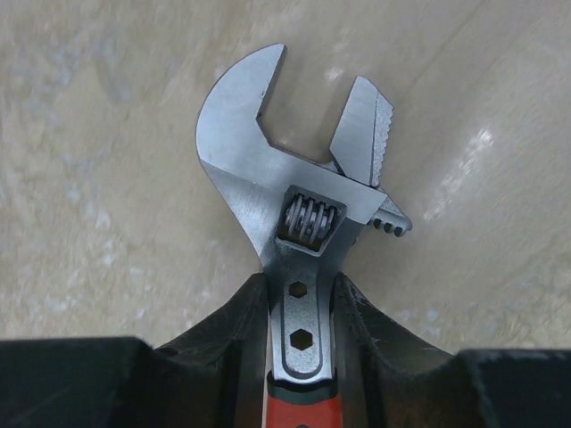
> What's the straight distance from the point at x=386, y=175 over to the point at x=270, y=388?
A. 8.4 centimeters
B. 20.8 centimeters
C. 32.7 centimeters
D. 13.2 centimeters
A
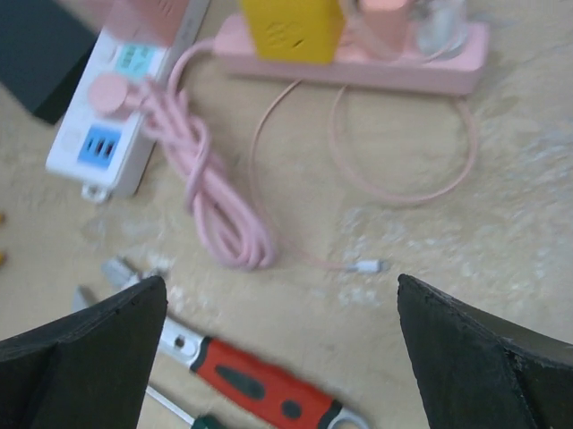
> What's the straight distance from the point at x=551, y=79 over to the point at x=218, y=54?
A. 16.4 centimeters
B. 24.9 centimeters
B
